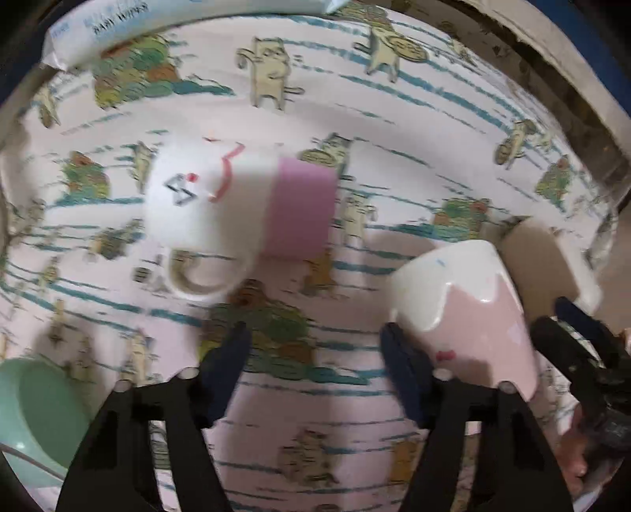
In this image, the depth of pixel (244, 188) is roughly 119 mm.
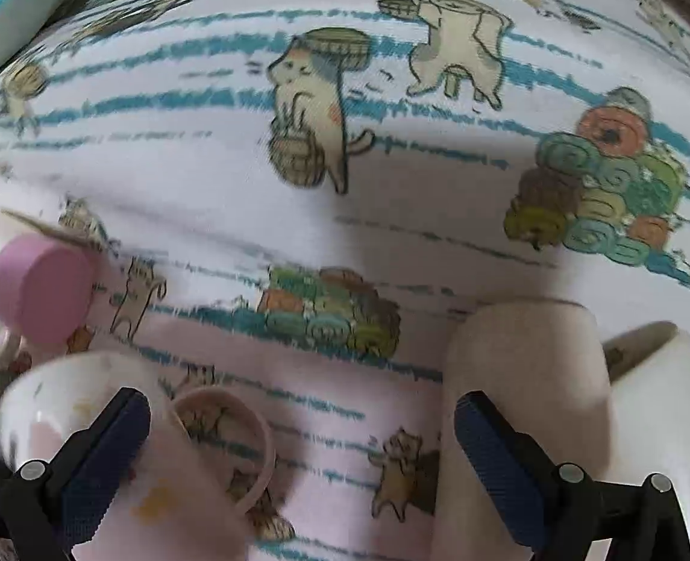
In this image, the depth of pixel (426, 304) is roughly 165 mm.
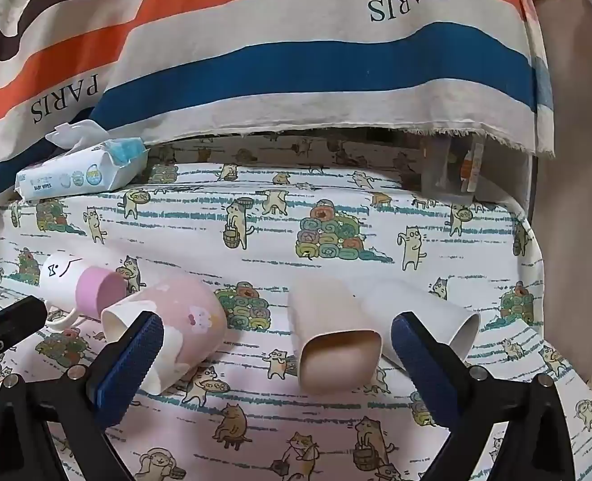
In this image, the depth of pixel (326, 318) is roughly 220 mm.
